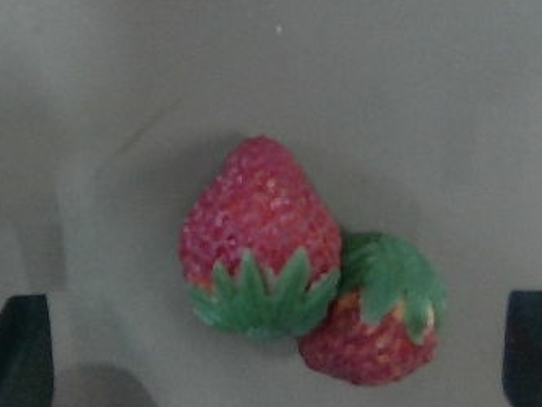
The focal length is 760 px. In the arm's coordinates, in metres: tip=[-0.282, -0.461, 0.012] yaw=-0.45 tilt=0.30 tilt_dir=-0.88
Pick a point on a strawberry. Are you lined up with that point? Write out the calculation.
Strawberry: pixel (262, 240)
Going straight down, the gripper lands at: (276, 313)
Offset right in the image ≈ -0.007 m
Offset up in the image ≈ 0.023 m
Image right, in the arm's axes = (cos(yaw), sin(yaw)) = (cos(-0.45), sin(-0.45)) = (0.900, -0.435)
Image up, in the arm's axes = (-sin(yaw), cos(yaw)) = (0.435, 0.900)
Move = offset right × image right + offset up × image up = -0.007 × (0.900, -0.435) + 0.023 × (0.435, 0.900) = (0.004, 0.024) m
Target = tip + move = (-0.282, -0.461) + (0.004, 0.024) = (-0.278, -0.437) m
Length of the move = √(0.004² + 0.024²) = 0.024 m
Lined up (within 0.02 m)? 0.024 ≥ 0.02, so no
